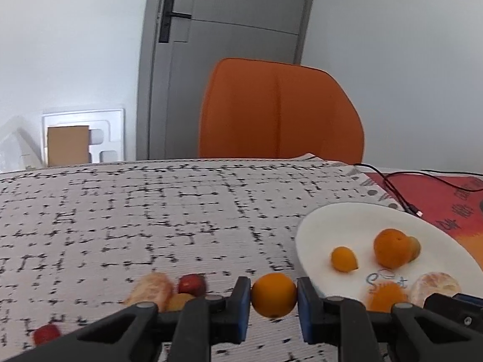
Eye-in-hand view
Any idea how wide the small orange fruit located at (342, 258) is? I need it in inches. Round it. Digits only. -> 1
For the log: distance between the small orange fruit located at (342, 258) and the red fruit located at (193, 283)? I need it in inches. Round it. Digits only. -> 6
